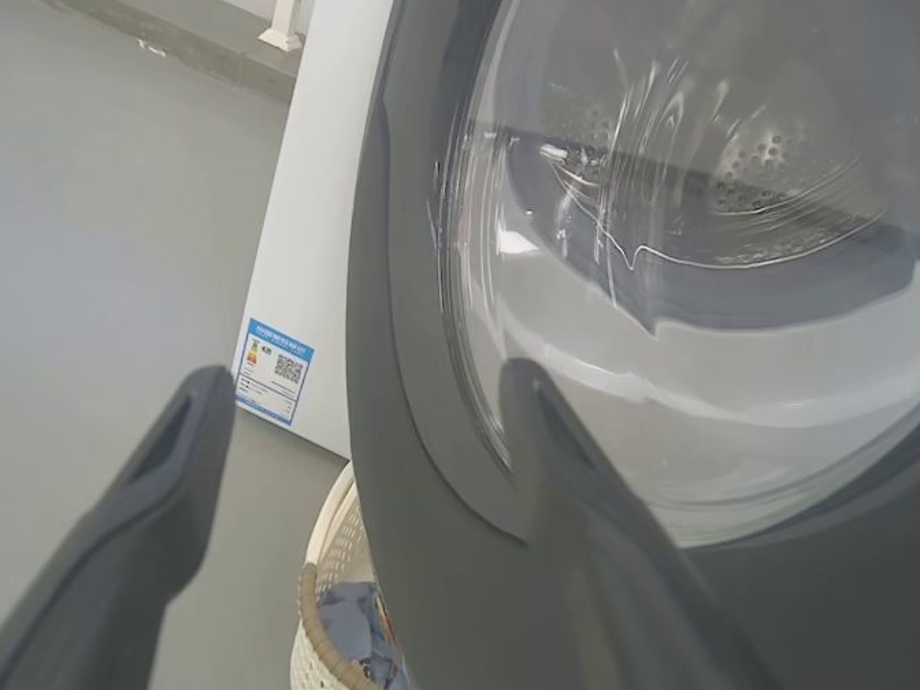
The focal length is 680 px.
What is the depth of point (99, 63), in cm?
116.9
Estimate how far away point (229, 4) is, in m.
1.374
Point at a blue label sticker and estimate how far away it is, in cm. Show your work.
Pixel: (275, 370)
Endpoints: (238, 363), (304, 383)
Size in pixels = sqrt((304 - 238)**2 + (383 - 363)**2) = 69 px
Real size ~ 6.4 cm
Depth = focal length * real size / size in pixels = 680 * 6.4 / 69 = 63.1 cm
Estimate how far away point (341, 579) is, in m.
0.540
